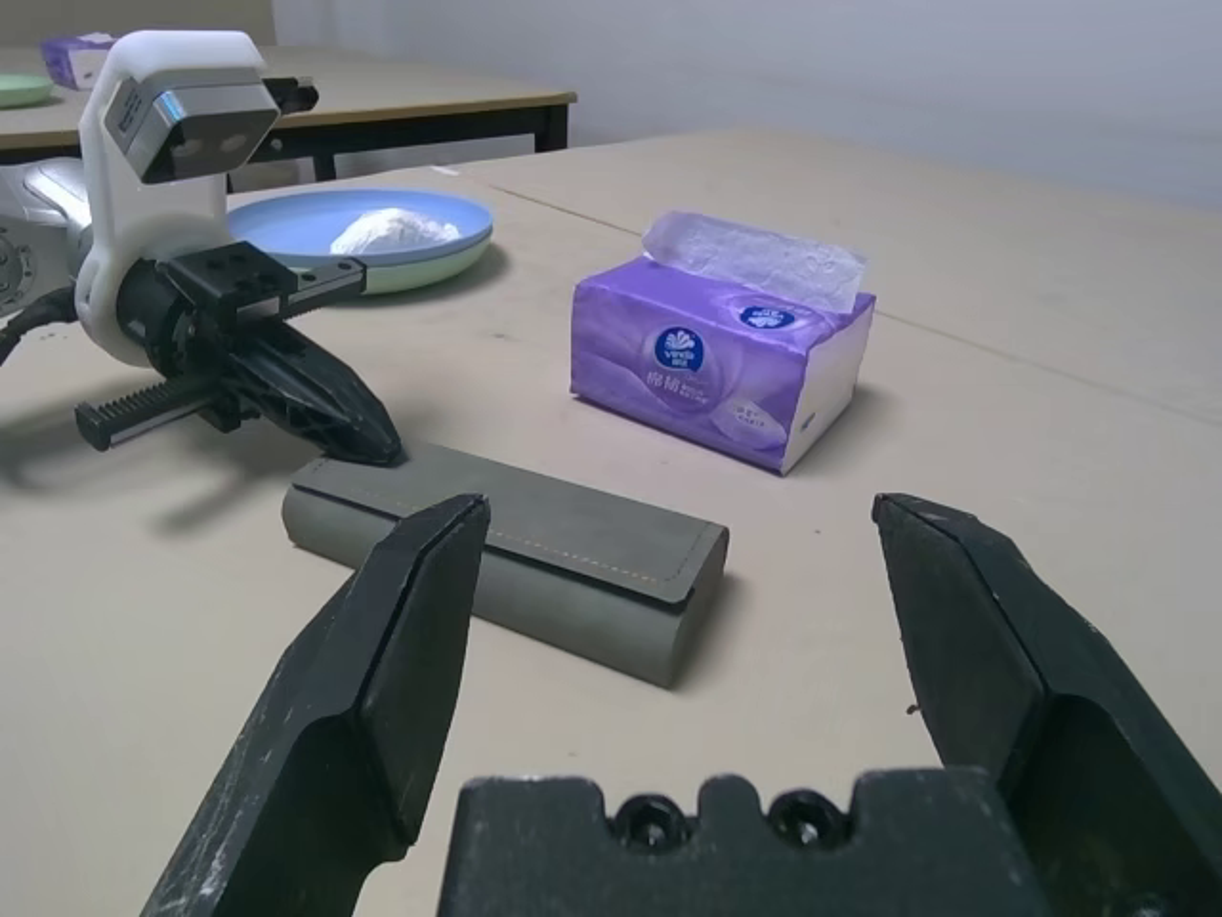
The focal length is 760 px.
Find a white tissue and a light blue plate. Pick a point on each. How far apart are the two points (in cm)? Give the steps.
White tissue: at (816, 276), depth ≈ 33.9 cm
Light blue plate: at (294, 228), depth ≈ 58.5 cm
Offset in the image plane ≈ 35.1 cm
Depth offset = 58.5 - 33.9 = 24.6 cm
Total distance = √(offset in the image plane² + depth offset²) = √(35.1² + 24.6²) = 42.9 cm
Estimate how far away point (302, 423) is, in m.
0.280
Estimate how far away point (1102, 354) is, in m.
0.480
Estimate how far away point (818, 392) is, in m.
0.335
